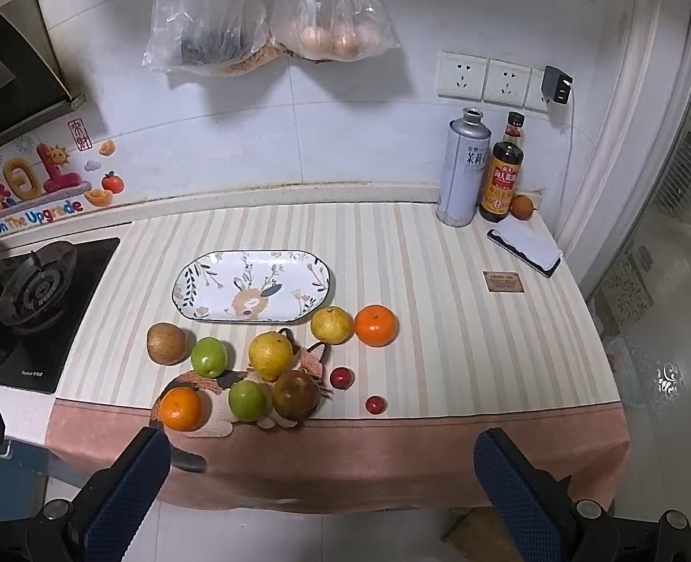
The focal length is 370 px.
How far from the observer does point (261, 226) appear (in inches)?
29.23

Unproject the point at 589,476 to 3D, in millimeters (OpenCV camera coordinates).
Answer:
(453, 331, 483)

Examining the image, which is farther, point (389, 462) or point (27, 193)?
point (27, 193)

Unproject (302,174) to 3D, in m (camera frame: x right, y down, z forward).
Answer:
(-0.087, -0.225, 0.749)

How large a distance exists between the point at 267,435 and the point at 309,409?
0.074 meters

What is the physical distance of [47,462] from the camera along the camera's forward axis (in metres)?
0.491

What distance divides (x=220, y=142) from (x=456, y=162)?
457 mm

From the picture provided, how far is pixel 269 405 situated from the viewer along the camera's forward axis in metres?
0.487

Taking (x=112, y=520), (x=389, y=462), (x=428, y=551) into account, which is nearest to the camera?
(x=112, y=520)

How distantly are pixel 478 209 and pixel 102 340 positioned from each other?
81.3cm

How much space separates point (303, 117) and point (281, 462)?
58.9cm

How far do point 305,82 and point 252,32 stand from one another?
0.151 m

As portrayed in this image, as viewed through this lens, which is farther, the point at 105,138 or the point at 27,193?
the point at 27,193

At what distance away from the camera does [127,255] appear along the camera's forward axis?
2.312 feet

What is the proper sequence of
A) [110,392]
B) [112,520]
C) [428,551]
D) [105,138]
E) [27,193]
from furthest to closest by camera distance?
[428,551] > [27,193] > [105,138] > [110,392] > [112,520]

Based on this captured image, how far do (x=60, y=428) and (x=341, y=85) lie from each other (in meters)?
0.774

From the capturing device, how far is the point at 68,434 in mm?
434

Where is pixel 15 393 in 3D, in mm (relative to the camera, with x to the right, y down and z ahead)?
(-643, 196, 472)

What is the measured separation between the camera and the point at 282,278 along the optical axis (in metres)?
0.636

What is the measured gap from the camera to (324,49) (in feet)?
1.484

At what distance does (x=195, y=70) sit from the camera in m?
0.512

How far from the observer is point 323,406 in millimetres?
487

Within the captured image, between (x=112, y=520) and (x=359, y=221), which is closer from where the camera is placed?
(x=112, y=520)
